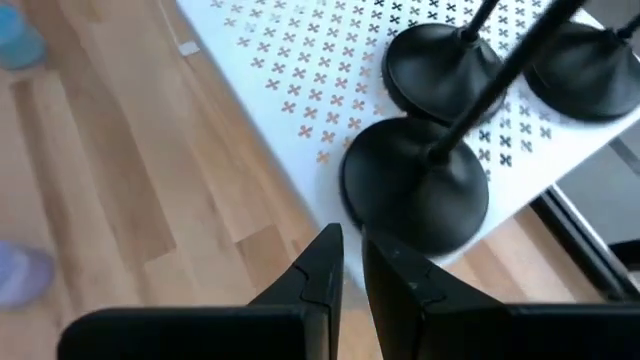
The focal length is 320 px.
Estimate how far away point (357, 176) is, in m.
0.142
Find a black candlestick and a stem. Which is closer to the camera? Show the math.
Black candlestick: at (441, 63), depth ≈ 16.3 cm
Stem: at (534, 39), depth ≈ 8.3 cm
Comparison: 8.3 < 16.3
Closer to the camera: stem
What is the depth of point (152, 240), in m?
0.280
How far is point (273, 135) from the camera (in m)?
0.156
